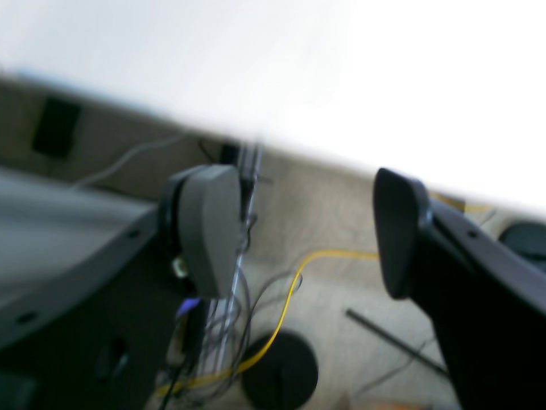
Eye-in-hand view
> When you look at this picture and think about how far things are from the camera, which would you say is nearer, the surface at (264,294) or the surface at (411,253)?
surface at (411,253)
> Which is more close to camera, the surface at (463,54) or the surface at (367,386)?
surface at (463,54)
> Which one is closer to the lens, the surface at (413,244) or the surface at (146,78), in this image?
surface at (413,244)
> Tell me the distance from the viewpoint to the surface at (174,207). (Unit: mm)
84
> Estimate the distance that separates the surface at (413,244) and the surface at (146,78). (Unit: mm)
152
